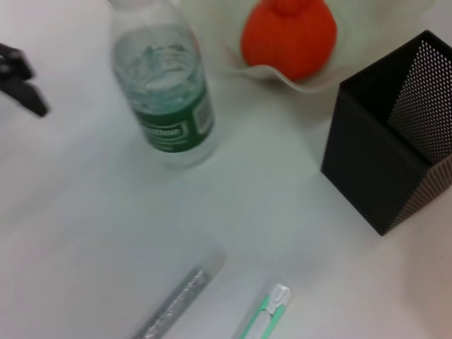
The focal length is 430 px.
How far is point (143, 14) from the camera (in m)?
0.249
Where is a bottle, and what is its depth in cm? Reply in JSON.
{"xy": [164, 85], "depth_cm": 27.8}
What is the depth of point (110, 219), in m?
0.347
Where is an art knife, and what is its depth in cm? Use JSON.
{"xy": [265, 318], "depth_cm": 29.8}
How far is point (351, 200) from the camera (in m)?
0.330
